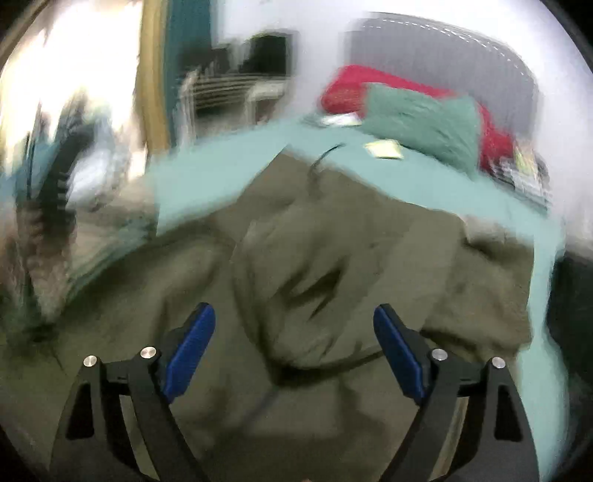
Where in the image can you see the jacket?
(326,267)

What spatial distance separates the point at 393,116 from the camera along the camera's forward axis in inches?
34.22

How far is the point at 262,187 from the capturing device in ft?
1.240

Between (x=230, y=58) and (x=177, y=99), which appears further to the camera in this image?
(x=230, y=58)

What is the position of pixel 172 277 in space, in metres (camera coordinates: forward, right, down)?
(0.239, -0.144, 0.037)

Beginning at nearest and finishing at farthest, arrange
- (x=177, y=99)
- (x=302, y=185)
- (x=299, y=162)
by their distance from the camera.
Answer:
(x=302, y=185)
(x=299, y=162)
(x=177, y=99)

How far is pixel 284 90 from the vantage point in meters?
1.483

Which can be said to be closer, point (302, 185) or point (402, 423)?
point (402, 423)

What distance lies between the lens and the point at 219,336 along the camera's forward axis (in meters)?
0.196

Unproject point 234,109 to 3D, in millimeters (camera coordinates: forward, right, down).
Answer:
(1575, -498, -1118)

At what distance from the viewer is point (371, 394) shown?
16.1cm

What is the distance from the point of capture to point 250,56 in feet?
4.580

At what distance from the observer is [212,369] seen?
0.170 metres

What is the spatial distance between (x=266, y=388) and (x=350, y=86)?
1.415 metres

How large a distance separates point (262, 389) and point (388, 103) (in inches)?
47.28

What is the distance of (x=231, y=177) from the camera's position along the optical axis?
0.492m

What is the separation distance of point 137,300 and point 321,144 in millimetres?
747

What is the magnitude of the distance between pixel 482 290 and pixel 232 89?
68.91 inches
